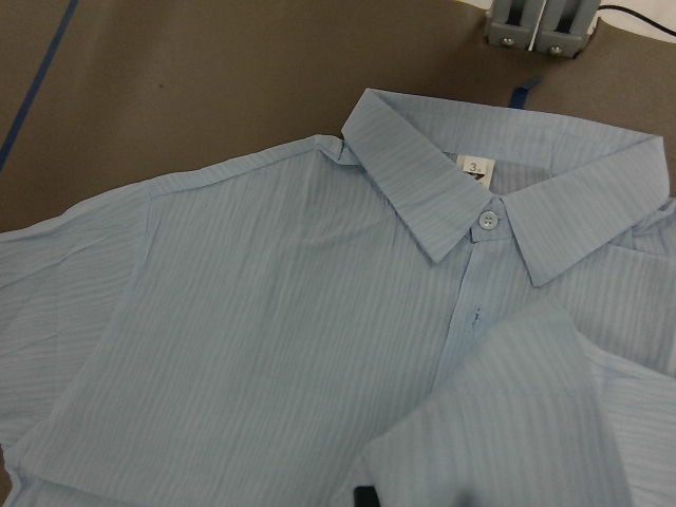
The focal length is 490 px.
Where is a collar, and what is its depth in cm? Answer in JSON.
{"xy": [608, 180], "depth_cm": 31.7}
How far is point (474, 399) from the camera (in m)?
0.22
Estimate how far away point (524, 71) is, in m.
0.35
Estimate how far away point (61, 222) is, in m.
0.39
